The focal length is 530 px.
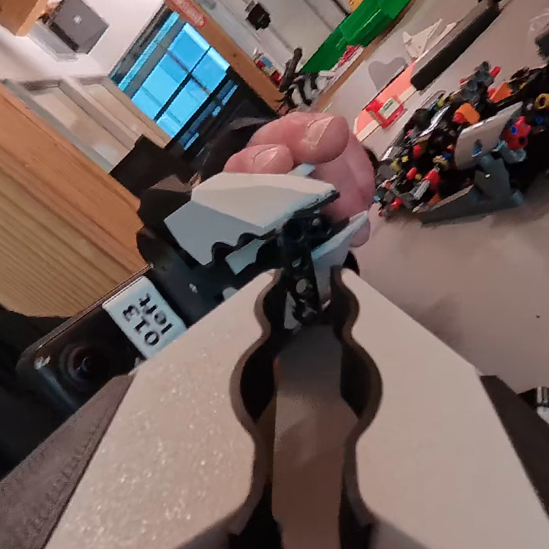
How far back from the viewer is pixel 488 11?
0.653 meters

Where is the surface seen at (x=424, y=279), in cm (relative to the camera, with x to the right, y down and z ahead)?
(9.6, 0.5, 33.0)

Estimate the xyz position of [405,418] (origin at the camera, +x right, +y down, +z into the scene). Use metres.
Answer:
(0.021, 0.024, 0.082)

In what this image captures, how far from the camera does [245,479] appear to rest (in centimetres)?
7.3

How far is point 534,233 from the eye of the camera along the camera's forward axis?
0.268 meters

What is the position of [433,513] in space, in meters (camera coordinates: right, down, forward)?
(0.021, 0.032, 0.066)

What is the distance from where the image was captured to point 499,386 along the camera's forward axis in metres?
0.088

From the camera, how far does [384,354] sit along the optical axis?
0.097 metres

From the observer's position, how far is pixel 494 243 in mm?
293

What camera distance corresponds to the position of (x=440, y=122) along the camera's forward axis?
36.8 cm

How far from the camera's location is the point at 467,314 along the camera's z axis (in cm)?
26.5

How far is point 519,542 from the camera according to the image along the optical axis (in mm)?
62
